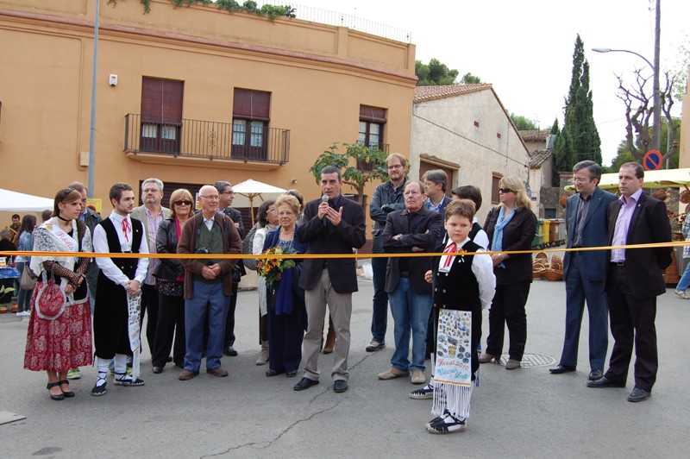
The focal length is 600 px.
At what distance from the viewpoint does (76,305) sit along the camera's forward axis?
5.31 meters

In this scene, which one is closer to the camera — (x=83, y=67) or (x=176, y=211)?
(x=176, y=211)

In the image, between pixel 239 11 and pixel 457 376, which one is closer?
pixel 457 376

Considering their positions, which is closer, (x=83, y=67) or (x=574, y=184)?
(x=574, y=184)

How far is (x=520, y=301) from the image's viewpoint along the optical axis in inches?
245

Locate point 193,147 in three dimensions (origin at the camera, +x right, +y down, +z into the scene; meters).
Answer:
(-5.04, -2.71, 19.81)

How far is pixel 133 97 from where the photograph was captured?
19047 mm

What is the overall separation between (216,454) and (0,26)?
18150 mm

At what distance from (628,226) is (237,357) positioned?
14.2ft

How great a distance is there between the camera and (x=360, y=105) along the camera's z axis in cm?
2267

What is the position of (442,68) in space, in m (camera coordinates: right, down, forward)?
(7.91, -13.12, 48.56)

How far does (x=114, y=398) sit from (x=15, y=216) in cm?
1092

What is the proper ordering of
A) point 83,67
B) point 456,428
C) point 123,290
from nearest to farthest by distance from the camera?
point 456,428, point 123,290, point 83,67

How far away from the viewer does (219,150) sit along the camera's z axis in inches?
795

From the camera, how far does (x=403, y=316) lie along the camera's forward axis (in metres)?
5.80

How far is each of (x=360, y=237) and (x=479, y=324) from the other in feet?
5.04

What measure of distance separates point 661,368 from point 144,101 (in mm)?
17295

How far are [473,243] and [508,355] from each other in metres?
2.63

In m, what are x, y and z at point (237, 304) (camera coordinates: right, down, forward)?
(-1.92, 1.35, 10.67)

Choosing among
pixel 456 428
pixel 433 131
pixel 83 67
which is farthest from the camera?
pixel 433 131

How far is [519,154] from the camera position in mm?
35969

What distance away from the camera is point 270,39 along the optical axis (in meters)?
21.0

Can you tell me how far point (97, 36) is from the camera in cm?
1748
